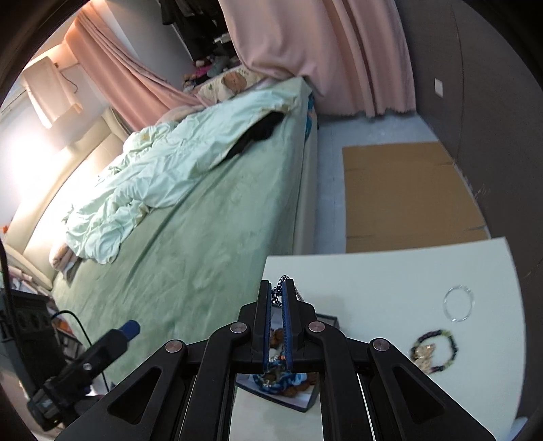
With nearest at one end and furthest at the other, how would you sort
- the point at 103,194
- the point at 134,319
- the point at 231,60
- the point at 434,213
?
the point at 134,319, the point at 434,213, the point at 103,194, the point at 231,60

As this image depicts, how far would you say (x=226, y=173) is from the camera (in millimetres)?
600

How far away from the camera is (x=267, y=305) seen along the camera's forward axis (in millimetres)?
98

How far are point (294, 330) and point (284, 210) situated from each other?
414 millimetres

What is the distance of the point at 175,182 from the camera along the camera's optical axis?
2.028ft

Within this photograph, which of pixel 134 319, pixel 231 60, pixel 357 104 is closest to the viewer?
pixel 134 319

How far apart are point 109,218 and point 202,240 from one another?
596 millimetres

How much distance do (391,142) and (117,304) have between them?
1.522 meters

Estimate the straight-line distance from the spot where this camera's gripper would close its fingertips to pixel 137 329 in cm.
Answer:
16.9

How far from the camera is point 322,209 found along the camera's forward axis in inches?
37.92

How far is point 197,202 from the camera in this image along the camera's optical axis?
0.560 m

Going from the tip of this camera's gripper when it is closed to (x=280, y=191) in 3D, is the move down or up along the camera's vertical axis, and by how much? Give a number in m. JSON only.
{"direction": "up", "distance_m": 0.136}

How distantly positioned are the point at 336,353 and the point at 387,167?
1137mm

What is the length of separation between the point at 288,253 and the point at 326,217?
51.2 centimetres

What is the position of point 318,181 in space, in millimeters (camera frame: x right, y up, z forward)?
(240, 278, 1088)

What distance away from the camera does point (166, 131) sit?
1059 millimetres

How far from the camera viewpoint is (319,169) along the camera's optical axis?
3.755ft

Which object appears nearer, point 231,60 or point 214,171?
point 214,171

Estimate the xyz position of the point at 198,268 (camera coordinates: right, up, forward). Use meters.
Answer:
(-0.156, -0.072, 0.407)

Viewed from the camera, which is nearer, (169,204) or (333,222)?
(169,204)

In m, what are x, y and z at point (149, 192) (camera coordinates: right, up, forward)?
(-0.439, 0.144, 0.633)

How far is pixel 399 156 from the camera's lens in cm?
97.1

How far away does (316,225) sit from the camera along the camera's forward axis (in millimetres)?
920

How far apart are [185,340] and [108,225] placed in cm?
66.6

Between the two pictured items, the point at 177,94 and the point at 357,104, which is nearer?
the point at 357,104

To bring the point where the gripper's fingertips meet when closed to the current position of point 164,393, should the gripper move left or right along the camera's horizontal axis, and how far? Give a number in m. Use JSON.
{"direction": "left", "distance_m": 0.033}

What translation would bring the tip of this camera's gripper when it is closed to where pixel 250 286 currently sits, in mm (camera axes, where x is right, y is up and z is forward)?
(-41, -53, 216)
